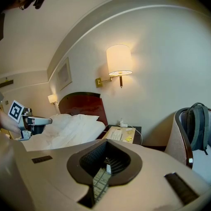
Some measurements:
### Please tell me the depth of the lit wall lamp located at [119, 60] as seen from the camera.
Approximately 474 mm.

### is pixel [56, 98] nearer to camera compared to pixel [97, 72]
No.

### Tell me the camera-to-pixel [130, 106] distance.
Approximately 770 mm.

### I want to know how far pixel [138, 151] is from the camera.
Approximately 62 mm.

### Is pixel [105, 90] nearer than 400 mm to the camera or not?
No.

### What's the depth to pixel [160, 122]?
Approximately 619 mm.

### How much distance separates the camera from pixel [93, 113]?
Approximately 1118 mm.

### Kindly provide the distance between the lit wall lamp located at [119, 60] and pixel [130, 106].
Approximately 550 mm.

